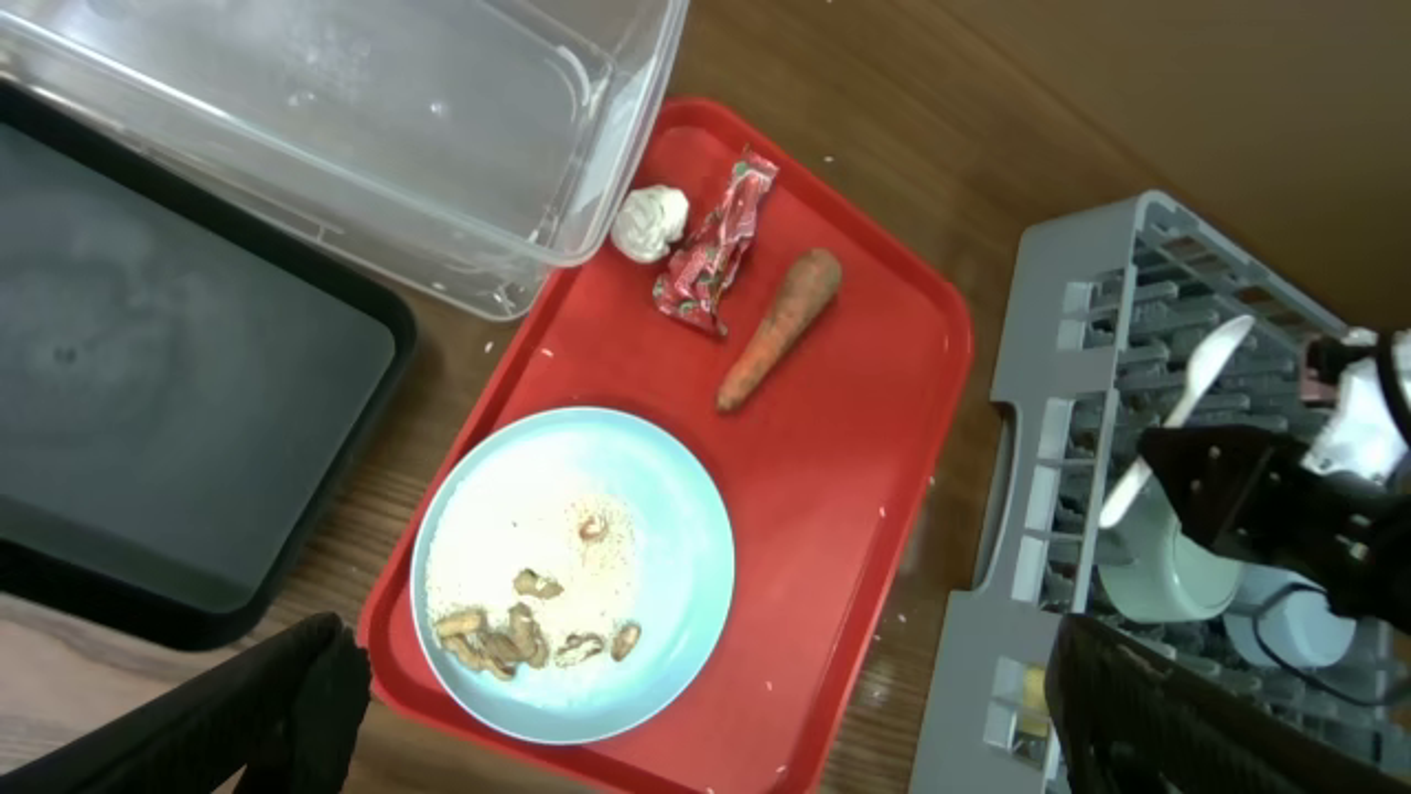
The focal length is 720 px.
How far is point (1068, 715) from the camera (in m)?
0.090
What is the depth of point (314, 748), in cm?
8.5
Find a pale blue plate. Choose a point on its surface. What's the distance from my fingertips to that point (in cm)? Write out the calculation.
Where the fingertips would meet: pixel (700, 652), depth ≈ 9.5 cm
Pale blue plate: pixel (576, 442), depth ≈ 41.3 cm
Forward = object depth - fingertip depth = 41.3 - 9.5 = 31.8 cm
Right of the fingertips ≈ -7.5 cm
Down from the fingertips ≈ -0.9 cm
Distance = √(forward² + right² + down²) = √(31.8² + (-7.5)² + (-0.9)²) = 32.7 cm
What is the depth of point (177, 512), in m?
0.341
